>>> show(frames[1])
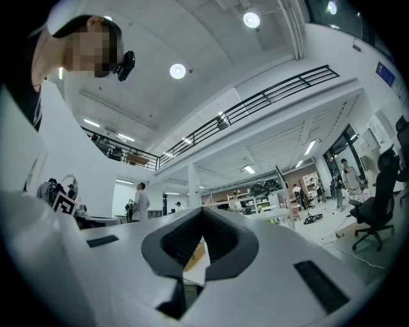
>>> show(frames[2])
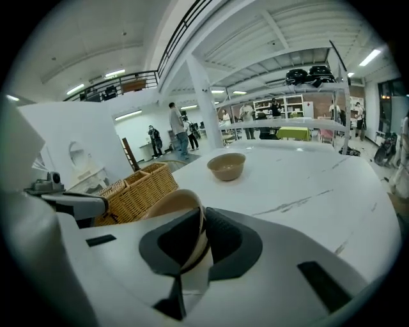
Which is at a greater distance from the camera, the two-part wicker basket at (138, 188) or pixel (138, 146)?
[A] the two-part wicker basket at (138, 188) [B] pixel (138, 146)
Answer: [B] pixel (138, 146)
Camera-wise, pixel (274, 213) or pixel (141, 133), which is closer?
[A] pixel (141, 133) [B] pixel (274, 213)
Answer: [B] pixel (274, 213)
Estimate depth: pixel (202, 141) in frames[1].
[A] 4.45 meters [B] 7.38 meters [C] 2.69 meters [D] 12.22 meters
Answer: [C] 2.69 meters
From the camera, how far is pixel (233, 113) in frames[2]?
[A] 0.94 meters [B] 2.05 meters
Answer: [B] 2.05 meters
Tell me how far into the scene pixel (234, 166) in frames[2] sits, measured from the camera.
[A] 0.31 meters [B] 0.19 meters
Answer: [A] 0.31 meters
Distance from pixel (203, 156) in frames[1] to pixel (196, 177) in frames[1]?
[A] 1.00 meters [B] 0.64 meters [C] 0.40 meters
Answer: [B] 0.64 meters
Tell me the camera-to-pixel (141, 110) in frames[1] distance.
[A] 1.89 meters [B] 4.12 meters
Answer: [B] 4.12 meters
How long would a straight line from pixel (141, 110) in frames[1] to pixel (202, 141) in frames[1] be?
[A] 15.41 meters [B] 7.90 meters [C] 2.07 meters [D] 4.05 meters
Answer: [D] 4.05 meters
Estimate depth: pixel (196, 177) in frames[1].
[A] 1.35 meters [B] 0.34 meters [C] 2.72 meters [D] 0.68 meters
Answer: [C] 2.72 meters
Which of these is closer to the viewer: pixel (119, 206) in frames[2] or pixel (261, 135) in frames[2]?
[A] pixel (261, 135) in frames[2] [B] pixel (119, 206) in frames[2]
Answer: [B] pixel (119, 206) in frames[2]
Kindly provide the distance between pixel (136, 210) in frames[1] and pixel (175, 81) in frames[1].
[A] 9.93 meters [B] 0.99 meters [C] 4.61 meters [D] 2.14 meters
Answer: [C] 4.61 meters
